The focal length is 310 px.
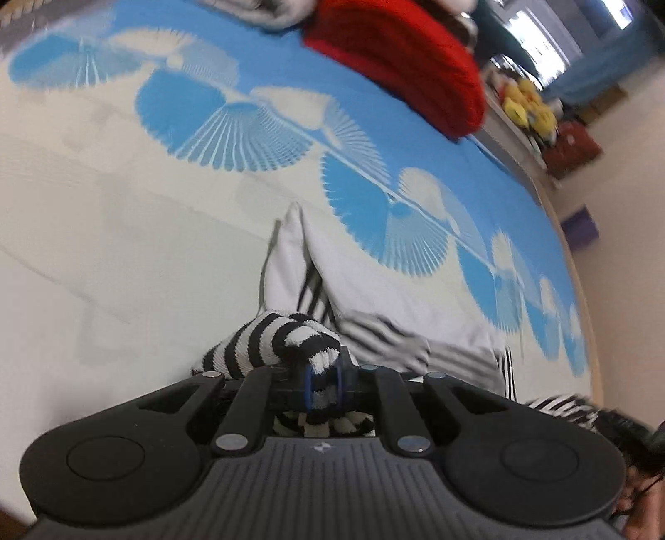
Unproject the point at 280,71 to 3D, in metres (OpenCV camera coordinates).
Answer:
(-0.085, -0.392, 0.493)

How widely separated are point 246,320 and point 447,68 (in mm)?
760

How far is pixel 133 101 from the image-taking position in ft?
0.972

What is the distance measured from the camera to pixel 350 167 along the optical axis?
47.2cm

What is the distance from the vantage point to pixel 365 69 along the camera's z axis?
674mm

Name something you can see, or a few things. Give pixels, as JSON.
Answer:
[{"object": "black-and-white striped garment", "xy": [374, 303]}]

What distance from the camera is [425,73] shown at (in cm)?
64.6

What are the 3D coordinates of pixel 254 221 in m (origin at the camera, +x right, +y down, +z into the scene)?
(-0.076, -0.061, 0.329)

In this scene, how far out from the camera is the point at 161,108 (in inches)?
12.46

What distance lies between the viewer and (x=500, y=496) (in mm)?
39

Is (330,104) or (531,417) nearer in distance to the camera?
(531,417)

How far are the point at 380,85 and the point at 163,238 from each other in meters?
0.732

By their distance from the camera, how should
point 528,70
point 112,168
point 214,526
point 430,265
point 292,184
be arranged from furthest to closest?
point 528,70
point 430,265
point 292,184
point 112,168
point 214,526

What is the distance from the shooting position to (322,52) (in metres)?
0.629

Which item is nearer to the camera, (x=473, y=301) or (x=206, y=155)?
(x=206, y=155)

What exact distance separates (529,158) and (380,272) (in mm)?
1487

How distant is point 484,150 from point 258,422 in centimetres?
121.1

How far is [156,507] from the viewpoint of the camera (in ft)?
0.120
